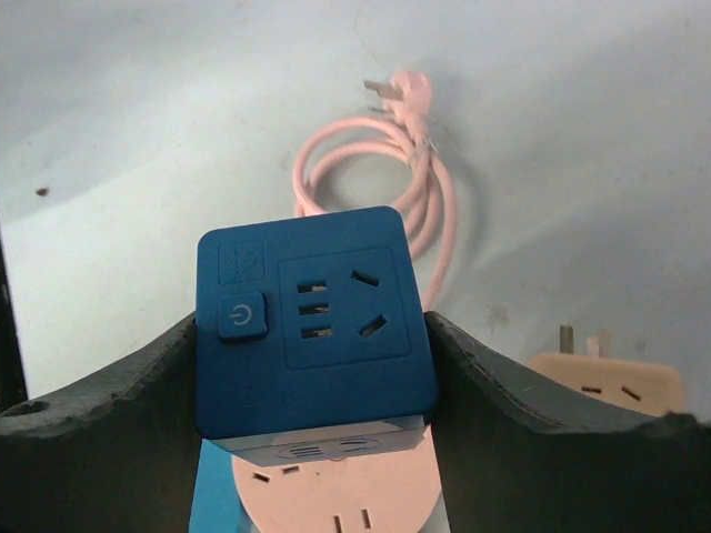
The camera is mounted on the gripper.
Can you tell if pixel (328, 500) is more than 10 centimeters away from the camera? yes
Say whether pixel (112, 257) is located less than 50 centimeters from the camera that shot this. yes
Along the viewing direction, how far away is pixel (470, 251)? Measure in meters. 0.286
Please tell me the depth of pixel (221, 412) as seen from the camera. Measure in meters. 0.111
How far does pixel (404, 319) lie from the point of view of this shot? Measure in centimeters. 12.0
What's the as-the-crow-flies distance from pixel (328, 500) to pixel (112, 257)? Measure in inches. 8.2
